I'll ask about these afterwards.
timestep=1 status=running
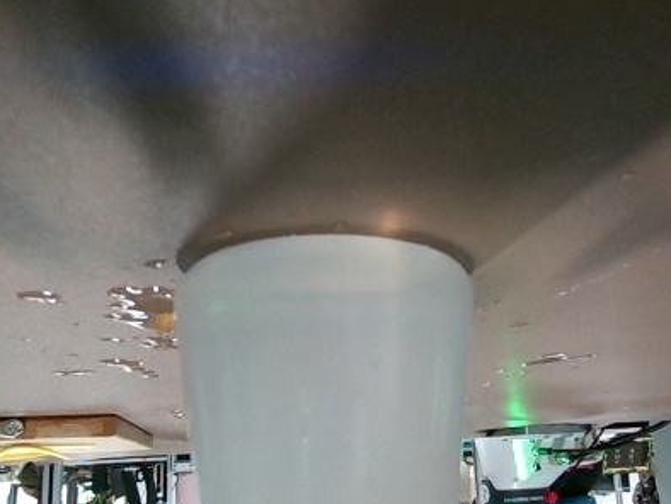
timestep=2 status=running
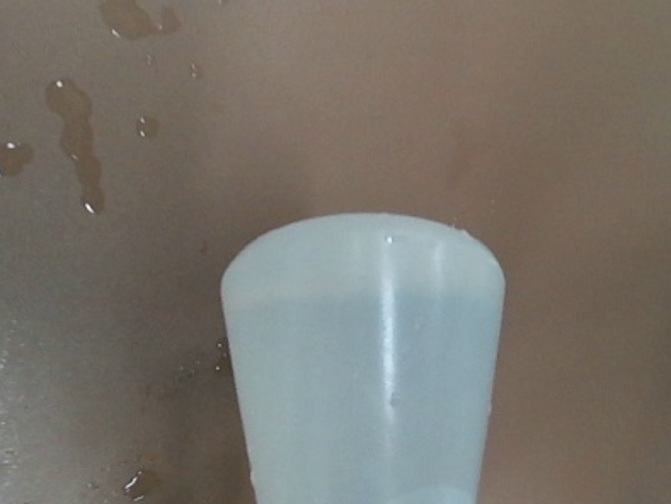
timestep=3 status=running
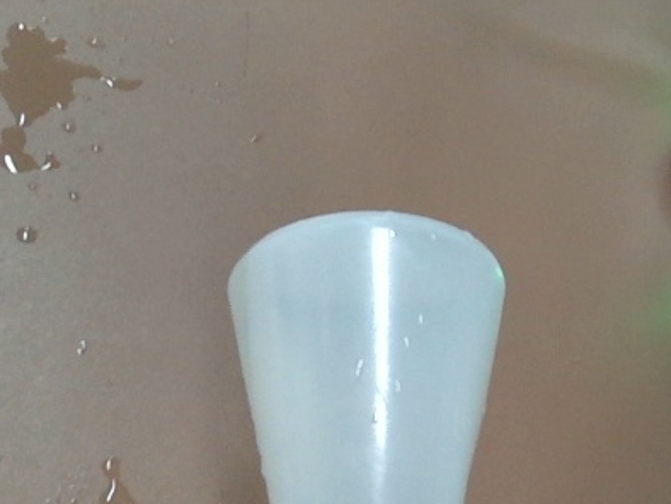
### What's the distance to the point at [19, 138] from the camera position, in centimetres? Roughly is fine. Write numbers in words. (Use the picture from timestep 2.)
twenty-eight centimetres

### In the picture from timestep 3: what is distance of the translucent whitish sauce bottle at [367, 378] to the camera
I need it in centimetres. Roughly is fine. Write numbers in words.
twelve centimetres

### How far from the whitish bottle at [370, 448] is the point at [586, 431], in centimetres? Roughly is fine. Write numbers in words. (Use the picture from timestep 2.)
fifty-three centimetres

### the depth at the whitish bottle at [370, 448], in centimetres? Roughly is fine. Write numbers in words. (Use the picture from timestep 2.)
twelve centimetres

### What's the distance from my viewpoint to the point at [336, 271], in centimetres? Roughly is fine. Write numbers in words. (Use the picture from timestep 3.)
thirteen centimetres

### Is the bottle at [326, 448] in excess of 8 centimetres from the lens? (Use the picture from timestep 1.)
yes

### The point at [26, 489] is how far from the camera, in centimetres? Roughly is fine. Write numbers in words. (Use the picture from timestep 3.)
thirty centimetres

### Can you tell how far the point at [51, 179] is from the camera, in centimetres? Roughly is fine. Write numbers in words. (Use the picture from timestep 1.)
eleven centimetres

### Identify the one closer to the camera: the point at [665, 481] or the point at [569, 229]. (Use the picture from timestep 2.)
the point at [569, 229]

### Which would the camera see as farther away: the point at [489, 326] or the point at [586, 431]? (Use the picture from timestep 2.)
the point at [586, 431]

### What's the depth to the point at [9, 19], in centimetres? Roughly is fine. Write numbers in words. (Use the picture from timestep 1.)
eight centimetres

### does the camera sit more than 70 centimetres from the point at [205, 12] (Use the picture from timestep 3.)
no

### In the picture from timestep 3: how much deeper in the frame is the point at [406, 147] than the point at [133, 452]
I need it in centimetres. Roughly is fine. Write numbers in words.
fourteen centimetres

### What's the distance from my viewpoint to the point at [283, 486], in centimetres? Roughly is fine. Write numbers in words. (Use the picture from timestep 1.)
thirteen centimetres

